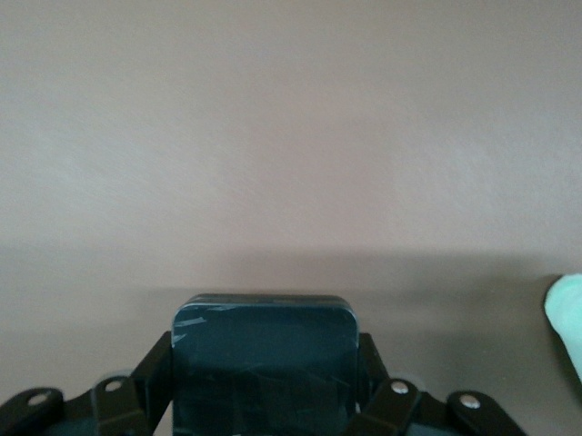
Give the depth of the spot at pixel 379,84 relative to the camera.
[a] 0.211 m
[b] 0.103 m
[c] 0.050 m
[a] 0.211 m
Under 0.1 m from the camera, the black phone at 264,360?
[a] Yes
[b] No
[b] No
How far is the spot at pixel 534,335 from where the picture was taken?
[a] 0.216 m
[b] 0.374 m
[a] 0.216 m
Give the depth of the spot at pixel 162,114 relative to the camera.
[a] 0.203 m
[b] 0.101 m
[a] 0.203 m
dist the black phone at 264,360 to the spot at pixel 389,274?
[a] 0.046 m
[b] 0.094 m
[b] 0.094 m
